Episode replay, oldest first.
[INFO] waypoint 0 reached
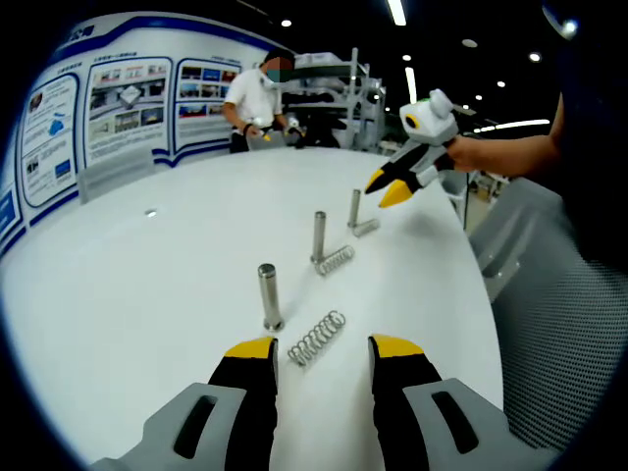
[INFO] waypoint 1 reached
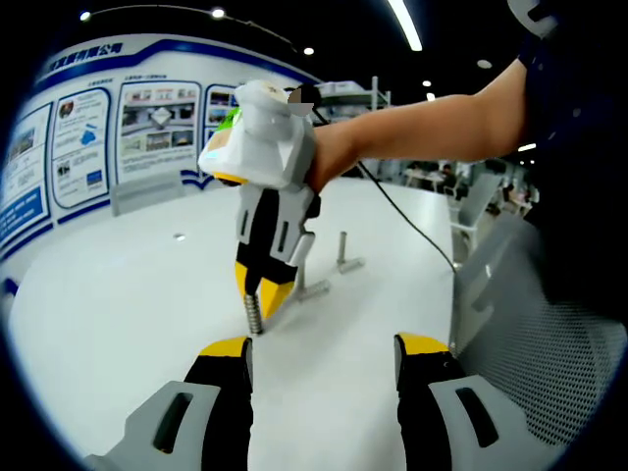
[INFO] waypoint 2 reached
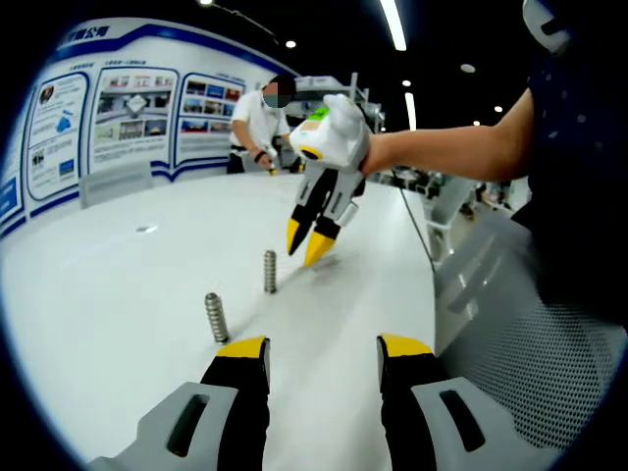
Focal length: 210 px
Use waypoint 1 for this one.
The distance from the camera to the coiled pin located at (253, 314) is 7.9 inches.
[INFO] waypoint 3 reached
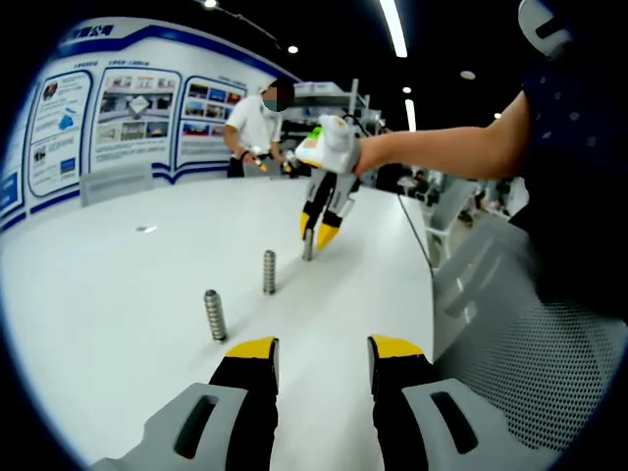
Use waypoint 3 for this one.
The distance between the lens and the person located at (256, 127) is 54.3 inches.
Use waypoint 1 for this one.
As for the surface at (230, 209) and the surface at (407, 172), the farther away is the surface at (407, 172).
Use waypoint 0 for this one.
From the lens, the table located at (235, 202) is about 15.5 inches away.
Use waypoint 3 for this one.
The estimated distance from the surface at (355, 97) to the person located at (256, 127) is 49.0 inches.
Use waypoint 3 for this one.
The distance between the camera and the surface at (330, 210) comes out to 12.4 inches.
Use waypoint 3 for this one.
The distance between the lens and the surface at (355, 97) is 74.7 inches.
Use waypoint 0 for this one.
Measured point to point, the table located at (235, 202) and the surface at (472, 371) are 17.8 inches apart.
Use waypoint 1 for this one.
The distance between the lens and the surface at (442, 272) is 14.0 inches.
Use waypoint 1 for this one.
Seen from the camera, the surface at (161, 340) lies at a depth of 6.8 inches.
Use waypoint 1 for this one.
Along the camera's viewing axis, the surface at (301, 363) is 7.2 inches out.
